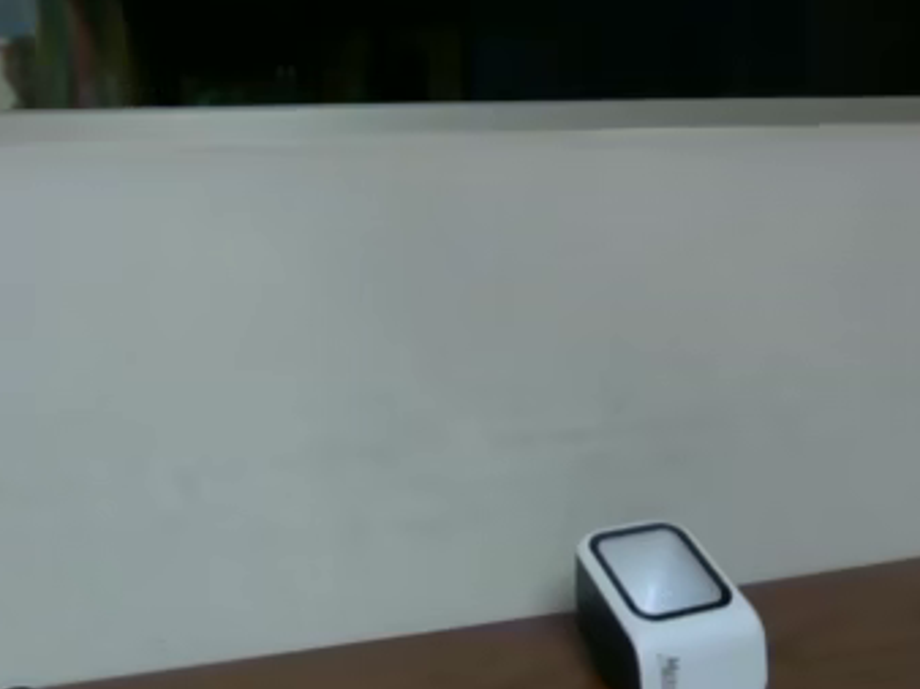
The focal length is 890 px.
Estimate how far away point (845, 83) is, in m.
0.72
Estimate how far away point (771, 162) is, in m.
0.64
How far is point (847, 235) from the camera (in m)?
0.67
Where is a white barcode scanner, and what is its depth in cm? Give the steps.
Pixel: (673, 633)
Edge pixels: (586, 644), (746, 600)
Size in the image = √((746 - 586)² + (644 - 600)²) = 166 px
Physical size ≈ 10.7 cm
Depth = focal length · physical size / size in the image = 890 · 10.7 / 166 = 57.4 cm
